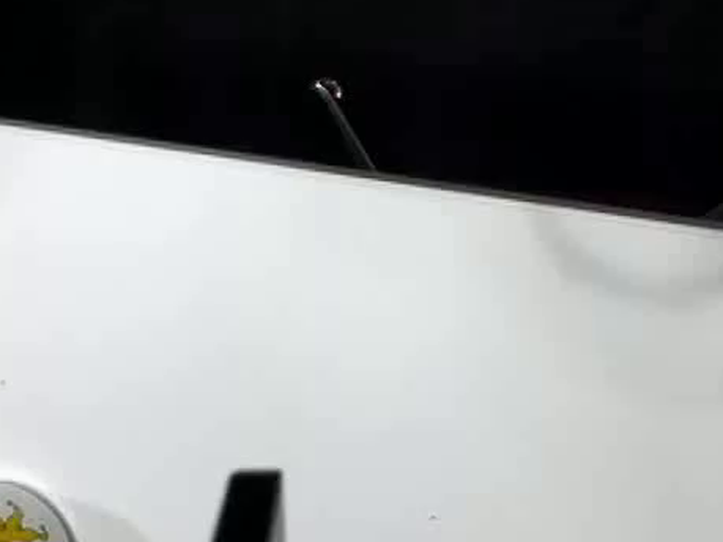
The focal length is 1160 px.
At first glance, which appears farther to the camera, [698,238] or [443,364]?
[443,364]

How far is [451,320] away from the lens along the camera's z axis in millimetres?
558

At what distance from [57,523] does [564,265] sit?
0.332 meters

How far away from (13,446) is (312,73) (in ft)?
2.697

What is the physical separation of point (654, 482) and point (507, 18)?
2.785ft

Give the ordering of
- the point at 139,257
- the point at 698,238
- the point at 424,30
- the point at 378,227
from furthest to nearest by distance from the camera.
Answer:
the point at 424,30, the point at 139,257, the point at 378,227, the point at 698,238

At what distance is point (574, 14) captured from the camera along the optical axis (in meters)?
1.297

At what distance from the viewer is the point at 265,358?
0.591 m

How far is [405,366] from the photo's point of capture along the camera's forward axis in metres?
0.572

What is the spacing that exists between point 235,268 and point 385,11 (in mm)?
829

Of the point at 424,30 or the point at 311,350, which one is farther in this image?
the point at 424,30

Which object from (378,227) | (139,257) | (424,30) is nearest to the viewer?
(378,227)

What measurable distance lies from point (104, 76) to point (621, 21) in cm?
62.5

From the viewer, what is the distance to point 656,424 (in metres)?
0.547

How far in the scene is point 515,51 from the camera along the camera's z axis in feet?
4.343

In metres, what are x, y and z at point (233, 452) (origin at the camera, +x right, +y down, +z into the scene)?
(-0.068, 0.098, 0.615)

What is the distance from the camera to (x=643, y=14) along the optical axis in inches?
50.33

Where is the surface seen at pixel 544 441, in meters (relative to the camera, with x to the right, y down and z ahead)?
(0.091, 0.085, 0.565)

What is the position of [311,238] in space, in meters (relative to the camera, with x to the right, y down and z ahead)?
(-0.024, -0.015, 0.562)

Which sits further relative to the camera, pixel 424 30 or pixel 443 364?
pixel 424 30

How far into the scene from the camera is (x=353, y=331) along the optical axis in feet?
1.880

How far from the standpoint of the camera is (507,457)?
574 millimetres

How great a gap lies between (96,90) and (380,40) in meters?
0.369
